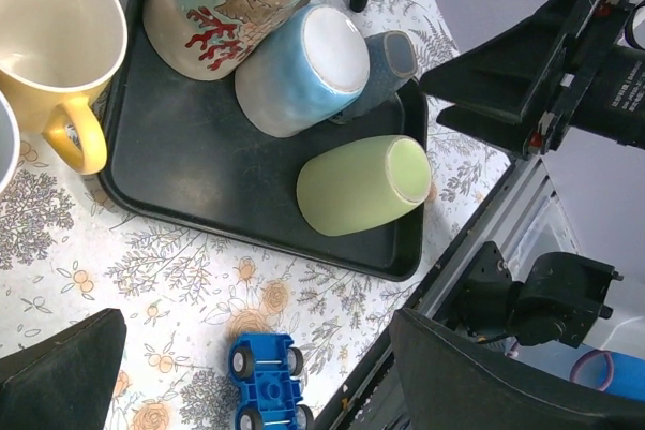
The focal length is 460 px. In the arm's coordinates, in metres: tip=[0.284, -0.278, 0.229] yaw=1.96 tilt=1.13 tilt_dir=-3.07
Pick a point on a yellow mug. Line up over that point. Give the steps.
Yellow mug: pixel (42, 40)
Spot straight below the gripper: (94, 320)
Error right in the picture: about -0.053 m
Error up in the picture: about 0.183 m
Picture right, in the arm's axes = (cos(yaw), sin(yaw)) = (cos(1.96), sin(1.96)) = (-0.379, 0.925)
Picture up, in the arm's axes = (-sin(yaw), cos(yaw)) = (-0.925, -0.379)
Move = error right * picture right + error up * picture up = -0.053 * (-0.379, 0.925) + 0.183 * (-0.925, -0.379) = (-0.149, -0.118) m
New position = tip + move = (0.284, -0.278) + (-0.149, -0.118) = (0.135, -0.396) m
Distance to move = sqrt((-0.149)^2 + (-0.118)^2) = 0.190 m
Already lined up (within 0.02 m)? 0.190 >= 0.02, so no
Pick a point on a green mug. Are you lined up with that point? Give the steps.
Green mug: pixel (363, 182)
Spot straight below the gripper: (94, 320)
Error right in the picture: about 0.185 m
Error up in the picture: about 0.113 m
Picture right, in the arm's axes = (cos(yaw), sin(yaw)) = (cos(1.96), sin(1.96)) = (-0.379, 0.925)
Picture up, in the arm's axes = (-sin(yaw), cos(yaw)) = (-0.925, -0.379)
Move = error right * picture right + error up * picture up = 0.185 * (-0.379, 0.925) + 0.113 * (-0.925, -0.379) = (-0.175, 0.128) m
New position = tip + move = (0.284, -0.278) + (-0.175, 0.128) = (0.109, -0.150) m
Distance to move = sqrt((-0.175)^2 + 0.128^2) = 0.217 m
Lined up (within 0.02 m)? 0.217 >= 0.02, so no
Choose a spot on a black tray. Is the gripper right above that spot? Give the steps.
Black tray: pixel (203, 174)
Spot straight below the gripper: (94, 320)
Error right in the picture: about 0.079 m
Error up in the picture: about 0.122 m
Picture right, in the arm's axes = (cos(yaw), sin(yaw)) = (cos(1.96), sin(1.96)) = (-0.379, 0.925)
Picture up, in the arm's axes = (-sin(yaw), cos(yaw)) = (-0.925, -0.379)
Move = error right * picture right + error up * picture up = 0.079 * (-0.379, 0.925) + 0.122 * (-0.925, -0.379) = (-0.143, 0.027) m
New position = tip + move = (0.284, -0.278) + (-0.143, 0.027) = (0.141, -0.251) m
Distance to move = sqrt((-0.143)^2 + 0.027^2) = 0.146 m
Lined up (within 0.02 m)? 0.146 >= 0.02, so no
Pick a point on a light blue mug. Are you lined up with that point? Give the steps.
Light blue mug: pixel (303, 73)
Spot straight below the gripper: (94, 320)
Error right in the picture: about 0.121 m
Error up in the picture: about 0.188 m
Picture right, in the arm's axes = (cos(yaw), sin(yaw)) = (cos(1.96), sin(1.96)) = (-0.379, 0.925)
Picture up, in the arm's axes = (-sin(yaw), cos(yaw)) = (-0.925, -0.379)
Move = error right * picture right + error up * picture up = 0.121 * (-0.379, 0.925) + 0.188 * (-0.925, -0.379) = (-0.220, 0.041) m
New position = tip + move = (0.284, -0.278) + (-0.220, 0.041) = (0.064, -0.237) m
Distance to move = sqrt((-0.220)^2 + 0.041^2) = 0.224 m
Lined up (within 0.02 m)? 0.224 >= 0.02, so no
